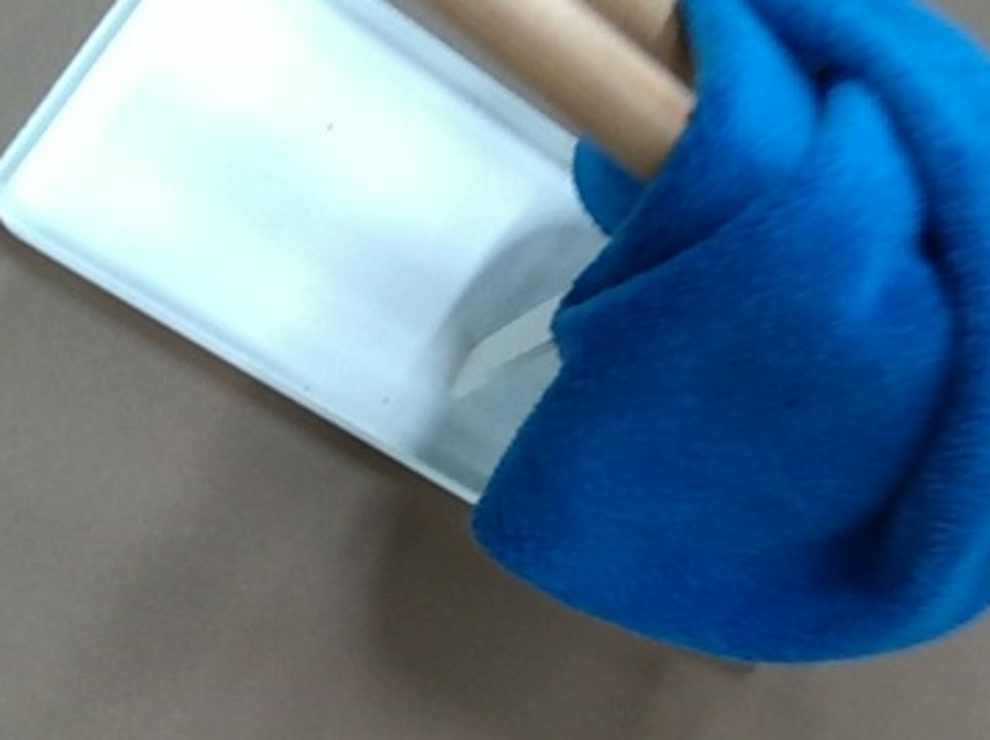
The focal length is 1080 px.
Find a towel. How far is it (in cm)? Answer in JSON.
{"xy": [827, 411], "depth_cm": 17.6}
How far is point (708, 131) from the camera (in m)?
0.17
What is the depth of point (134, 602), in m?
0.25
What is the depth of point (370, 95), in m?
0.29
